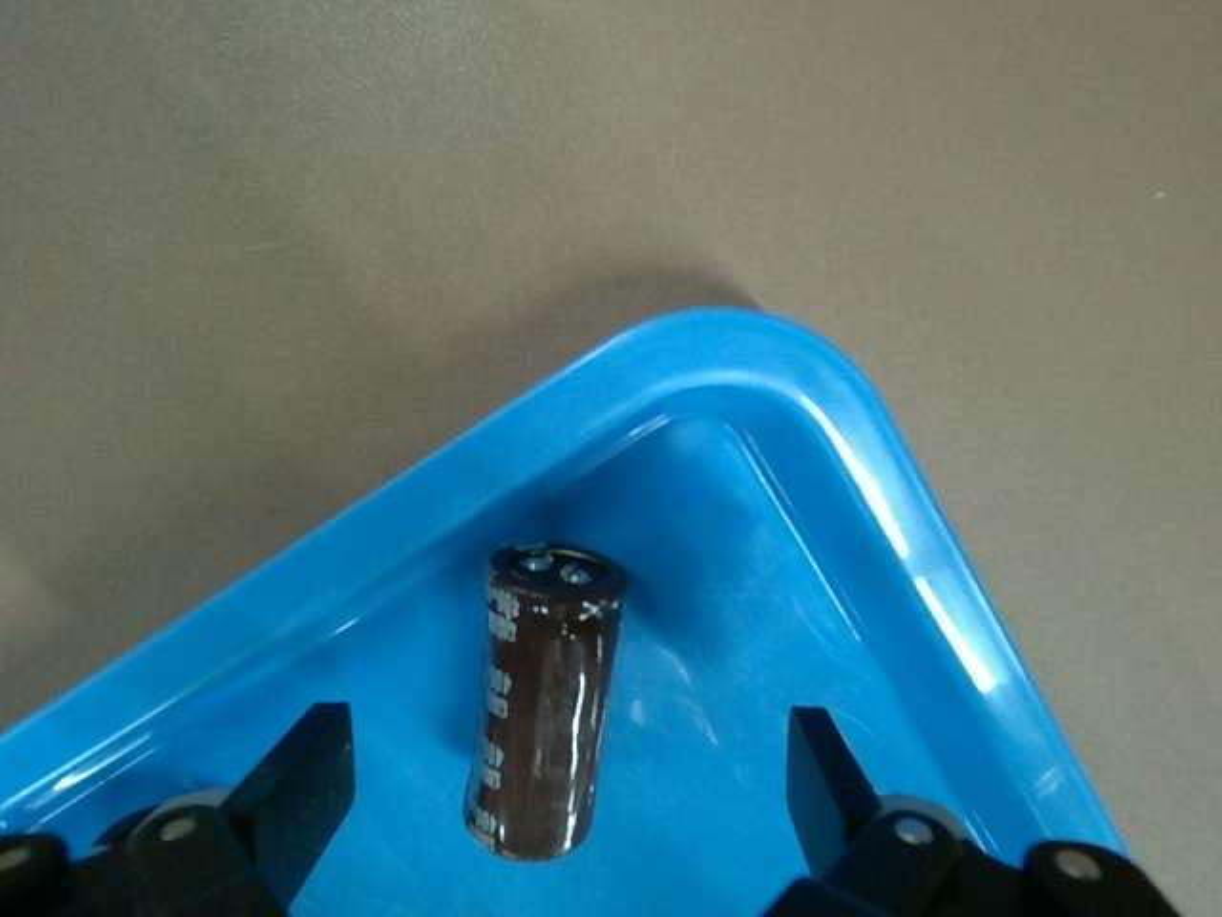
Not the length, the width: how wide is the dark cylindrical capacitor at column 554, row 593? I need it in mm.

roughly 24 mm

Estimate the physical length of the dark cylindrical capacitor at column 554, row 593 from the picture. I need it in mm.

roughly 65 mm

Need depth of the dark cylindrical capacitor at column 554, row 593 from the camera. I need it in mm.

roughly 142 mm

